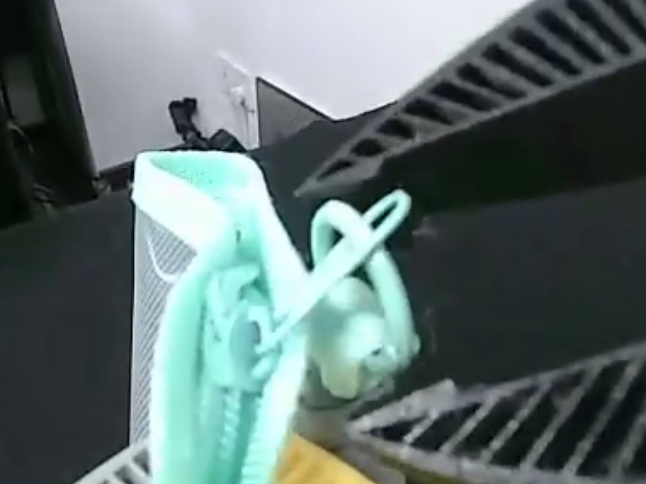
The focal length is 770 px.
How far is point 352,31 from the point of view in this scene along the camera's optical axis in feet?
4.356

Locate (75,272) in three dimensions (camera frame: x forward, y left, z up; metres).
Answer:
(0.425, 0.139, -0.017)

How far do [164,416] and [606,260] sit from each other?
371 mm

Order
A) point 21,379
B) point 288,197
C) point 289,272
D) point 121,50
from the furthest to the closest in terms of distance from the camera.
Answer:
point 121,50, point 288,197, point 21,379, point 289,272

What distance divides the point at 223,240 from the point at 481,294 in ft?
1.008

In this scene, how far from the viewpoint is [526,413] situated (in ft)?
0.285

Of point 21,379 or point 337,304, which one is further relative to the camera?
point 21,379

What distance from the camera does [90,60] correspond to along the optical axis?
193.1 centimetres

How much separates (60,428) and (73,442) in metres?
0.011

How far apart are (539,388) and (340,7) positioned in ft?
4.308

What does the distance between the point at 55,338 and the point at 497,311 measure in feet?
0.744

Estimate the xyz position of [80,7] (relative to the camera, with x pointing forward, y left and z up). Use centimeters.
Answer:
(185.1, 57.8, 55.9)

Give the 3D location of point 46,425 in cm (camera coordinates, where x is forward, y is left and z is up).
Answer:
(34.3, 12.7, -8.4)

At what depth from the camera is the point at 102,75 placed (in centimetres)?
196.5

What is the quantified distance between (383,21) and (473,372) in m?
0.961

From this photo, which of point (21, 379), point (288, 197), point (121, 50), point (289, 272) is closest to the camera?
point (289, 272)

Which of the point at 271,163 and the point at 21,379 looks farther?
the point at 271,163

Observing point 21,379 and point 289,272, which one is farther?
point 21,379

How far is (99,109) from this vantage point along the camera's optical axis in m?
2.010

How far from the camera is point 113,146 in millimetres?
2081

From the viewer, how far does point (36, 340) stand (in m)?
0.385

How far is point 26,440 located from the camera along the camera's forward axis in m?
0.337

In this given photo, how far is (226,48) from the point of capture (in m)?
1.809
